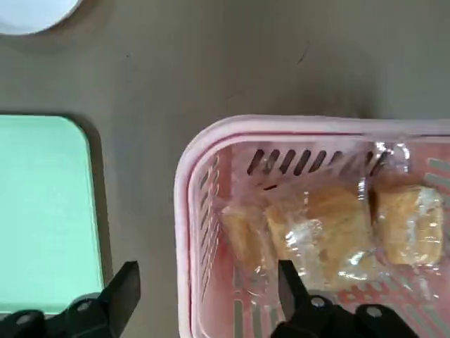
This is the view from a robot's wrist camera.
[request] how much do we translate the arm in the plane normal to the approach direction to target the white plate at [22, 17]
Options: left 20.8 centimeters / down 20.0 centimeters | right 20.8 centimeters / up 20.0 centimeters | right 20.8 centimeters / down 20.0 centimeters | left 20.8 centimeters / up 20.0 centimeters
[reply] left 20.8 centimeters / up 20.0 centimeters
[request] how far ahead of the gripper tips is the white plate at [22, 17] along its axis
Options: 7.3 centimeters | 15.6 centimeters | 22.7 centimeters | 10.7 centimeters
[reply] 15.6 centimeters
[request] What distance lies between the pink basket at [216, 309] and the tips of the gripper?
Options: 10.9 centimeters | 6.5 centimeters | 3.8 centimeters
[reply] 10.9 centimeters
